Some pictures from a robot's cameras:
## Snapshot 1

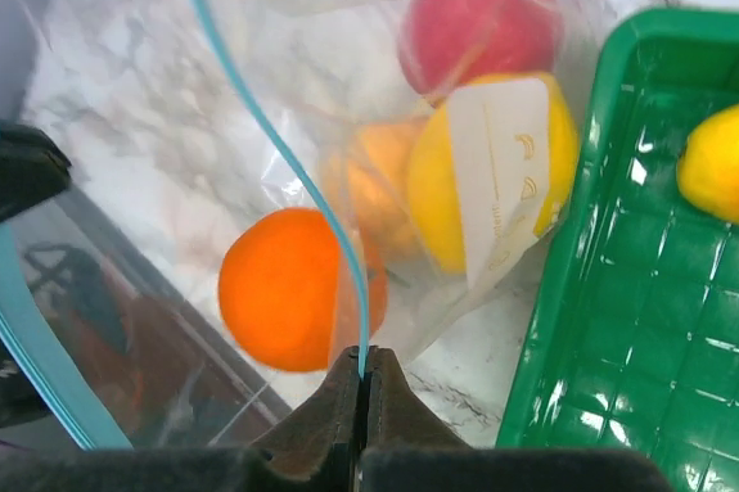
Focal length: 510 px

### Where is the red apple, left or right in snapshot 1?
right

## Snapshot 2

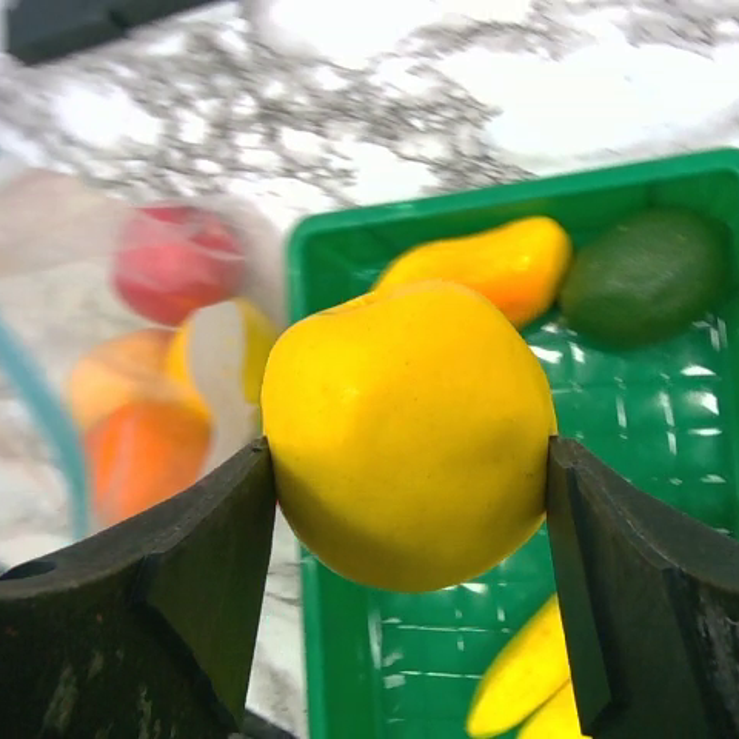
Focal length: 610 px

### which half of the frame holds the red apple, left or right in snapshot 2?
left

